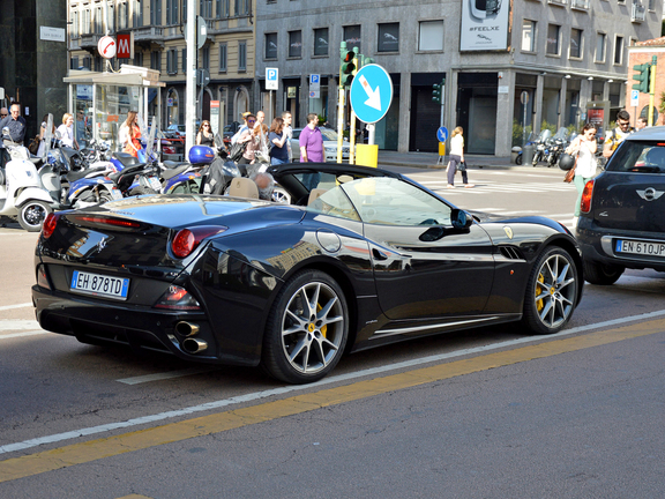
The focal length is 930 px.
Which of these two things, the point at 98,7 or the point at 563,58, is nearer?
the point at 563,58

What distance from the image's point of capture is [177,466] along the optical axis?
3.90 metres

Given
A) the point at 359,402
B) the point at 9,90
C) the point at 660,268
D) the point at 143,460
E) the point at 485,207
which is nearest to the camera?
the point at 143,460

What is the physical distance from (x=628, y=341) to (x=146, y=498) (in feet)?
14.0

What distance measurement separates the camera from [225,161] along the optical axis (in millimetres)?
12514

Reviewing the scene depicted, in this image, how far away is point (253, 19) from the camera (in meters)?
58.0

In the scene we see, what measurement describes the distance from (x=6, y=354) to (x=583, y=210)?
5.76m

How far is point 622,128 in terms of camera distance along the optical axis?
1627 centimetres

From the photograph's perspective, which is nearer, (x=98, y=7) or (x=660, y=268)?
(x=660, y=268)

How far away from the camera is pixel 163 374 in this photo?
544 centimetres

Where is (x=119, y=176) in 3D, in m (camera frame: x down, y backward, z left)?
(-1.10, -13.91, 3.18)

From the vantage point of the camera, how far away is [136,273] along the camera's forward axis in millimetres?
4937

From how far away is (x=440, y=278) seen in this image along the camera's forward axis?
5907mm

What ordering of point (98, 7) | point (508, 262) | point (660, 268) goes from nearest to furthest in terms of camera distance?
point (508, 262)
point (660, 268)
point (98, 7)

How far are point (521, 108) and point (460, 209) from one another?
1630 inches

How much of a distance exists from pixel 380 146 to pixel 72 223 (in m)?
46.8

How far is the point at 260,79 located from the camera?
57.6 meters

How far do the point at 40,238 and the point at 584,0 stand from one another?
49.1m

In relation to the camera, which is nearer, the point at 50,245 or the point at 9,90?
the point at 50,245

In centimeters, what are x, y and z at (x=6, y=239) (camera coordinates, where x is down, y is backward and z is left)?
(-13, -1252, 439)

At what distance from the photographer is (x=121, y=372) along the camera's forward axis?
5.47 m

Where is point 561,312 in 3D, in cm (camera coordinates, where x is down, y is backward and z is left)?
(47, -702, -172)

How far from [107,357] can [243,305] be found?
1.37 metres
